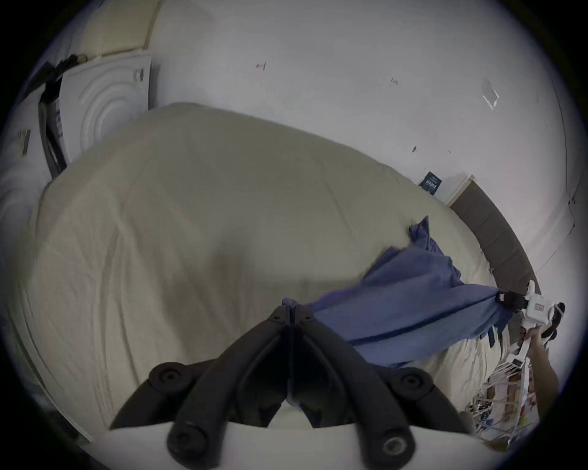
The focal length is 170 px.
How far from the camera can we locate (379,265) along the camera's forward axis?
0.297 metres

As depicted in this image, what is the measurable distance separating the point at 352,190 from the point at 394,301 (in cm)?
32.2

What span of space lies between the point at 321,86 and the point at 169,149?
2.474 ft

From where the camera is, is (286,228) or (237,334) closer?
(237,334)

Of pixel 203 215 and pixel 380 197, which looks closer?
pixel 203 215

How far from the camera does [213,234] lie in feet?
0.761

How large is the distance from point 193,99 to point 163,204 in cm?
89.6

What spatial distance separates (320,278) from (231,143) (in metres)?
0.428

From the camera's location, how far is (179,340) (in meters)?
0.138

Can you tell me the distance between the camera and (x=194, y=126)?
0.448 metres

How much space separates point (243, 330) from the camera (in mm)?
170

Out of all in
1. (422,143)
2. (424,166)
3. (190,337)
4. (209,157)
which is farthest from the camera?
(424,166)

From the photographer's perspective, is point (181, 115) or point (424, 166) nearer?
point (181, 115)

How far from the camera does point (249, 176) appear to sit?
34.5 centimetres

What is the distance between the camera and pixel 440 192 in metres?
1.014

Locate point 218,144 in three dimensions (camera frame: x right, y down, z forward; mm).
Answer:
(-205, -249, 402)

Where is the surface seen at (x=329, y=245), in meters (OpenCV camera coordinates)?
(0.060, 0.017, 0.293)

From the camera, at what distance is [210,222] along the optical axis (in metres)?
0.242

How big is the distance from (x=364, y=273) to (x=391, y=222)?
0.231 meters

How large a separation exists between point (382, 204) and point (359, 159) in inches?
14.49

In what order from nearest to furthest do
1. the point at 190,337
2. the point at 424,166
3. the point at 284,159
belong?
the point at 190,337 → the point at 284,159 → the point at 424,166

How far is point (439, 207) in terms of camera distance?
0.813 meters

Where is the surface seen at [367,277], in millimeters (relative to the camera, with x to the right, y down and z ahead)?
(123, 69, 269)
